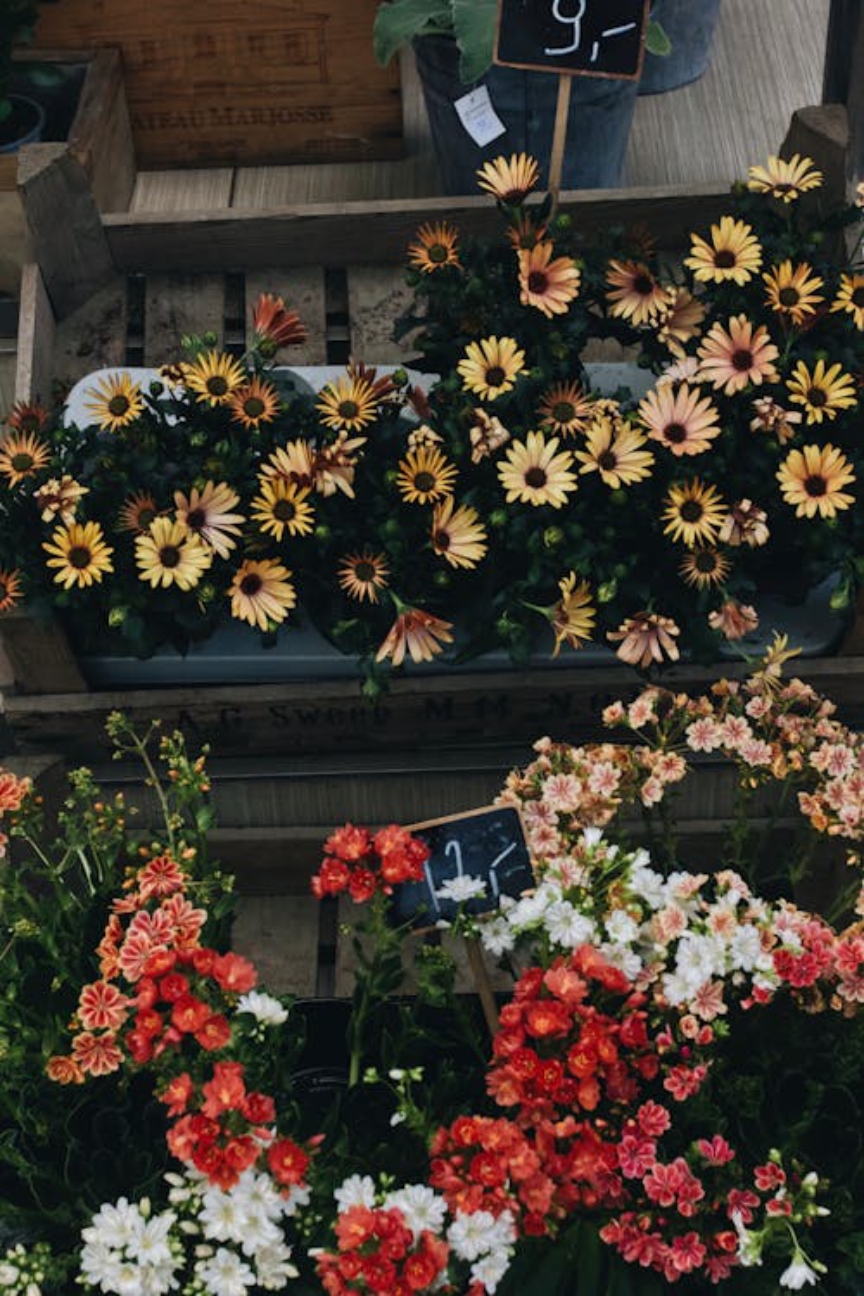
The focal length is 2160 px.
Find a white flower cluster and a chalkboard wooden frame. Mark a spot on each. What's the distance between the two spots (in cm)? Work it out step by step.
White flower cluster: at (643, 925), depth ≈ 110.3 cm
Chalkboard wooden frame: at (448, 908), depth ≈ 119.8 cm
Difference across the image ≈ 9.9 cm
Depth difference = 119.8 − 110.3 = 9.5 cm
Straight-line distance = √(difference across the image² + depth difference²) = √(9.9² + 9.5²) = 13.7 cm
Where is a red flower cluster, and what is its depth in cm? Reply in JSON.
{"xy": [368, 861], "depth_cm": 112.2}
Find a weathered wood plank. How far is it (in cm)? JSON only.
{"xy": [379, 227], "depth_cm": 170.0}
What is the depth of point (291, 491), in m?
1.373
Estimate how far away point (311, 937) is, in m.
1.567
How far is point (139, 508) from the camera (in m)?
1.381
